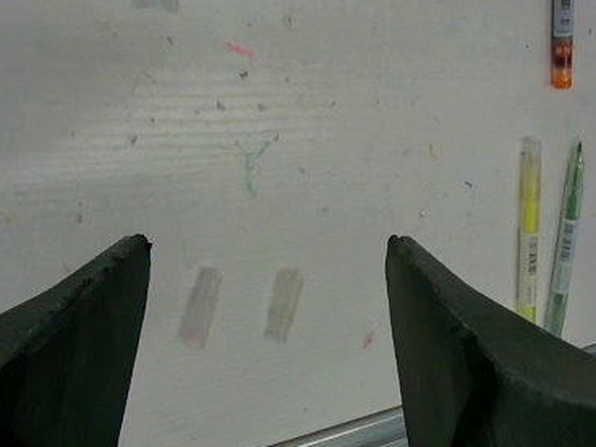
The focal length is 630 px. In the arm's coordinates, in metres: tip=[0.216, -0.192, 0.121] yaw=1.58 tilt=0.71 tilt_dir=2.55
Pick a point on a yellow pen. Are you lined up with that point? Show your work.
Yellow pen: at (530, 146)
Where the gripper would land if lowered straight down: (158, 138)
Offset right in the picture ≈ 0.202 m
Offset up in the picture ≈ -0.028 m
Picture right, in the arm's axes = (cos(yaw), sin(yaw)) = (cos(1.58), sin(1.58)) = (-0.009, 1.000)
Picture up, in the arm's axes = (-sin(yaw), cos(yaw)) = (-1.000, -0.009)
Move = offset right × picture right + offset up × picture up = 0.202 × (-0.009, 1.000) + (-0.028) × (-1.000, -0.009) = (0.026, 0.202) m
New position = tip + move = (0.216, -0.192) + (0.026, 0.202) = (0.242, 0.010) m
Length of the move = √(0.026² + 0.202²) = 0.204 m
Lined up (within 0.02 m)? 0.204 ≥ 0.02, so no
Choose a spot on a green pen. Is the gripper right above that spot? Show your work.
Green pen: at (577, 167)
Where the gripper would land if lowered straight down: (158, 138)
Offset right in the picture ≈ 0.240 m
Offset up in the picture ≈ -0.044 m
Picture right, in the arm's axes = (cos(yaw), sin(yaw)) = (cos(1.58), sin(1.58)) = (-0.009, 1.000)
Picture up, in the arm's axes = (-sin(yaw), cos(yaw)) = (-1.000, -0.009)
Move = offset right × picture right + offset up × picture up = 0.240 × (-0.009, 1.000) + (-0.044) × (-1.000, -0.009) = (0.042, 0.240) m
New position = tip + move = (0.216, -0.192) + (0.042, 0.240) = (0.258, 0.048) m
Length of the move = √(0.042² + 0.240²) = 0.244 m
Lined up (within 0.02 m)? 0.244 ≥ 0.02, so no
